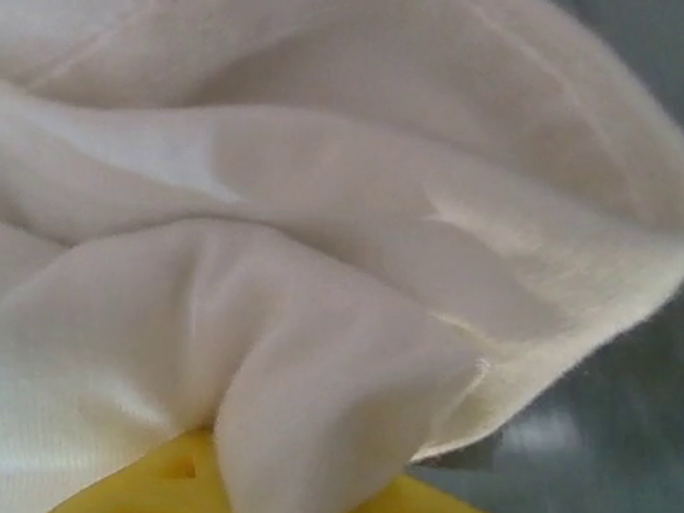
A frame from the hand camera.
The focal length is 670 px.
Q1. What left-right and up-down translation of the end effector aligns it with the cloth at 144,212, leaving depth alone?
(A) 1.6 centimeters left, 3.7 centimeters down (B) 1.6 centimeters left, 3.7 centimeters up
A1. (B) 1.6 centimeters left, 3.7 centimeters up

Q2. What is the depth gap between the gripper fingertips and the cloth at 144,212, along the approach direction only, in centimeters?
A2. 0.6 centimeters

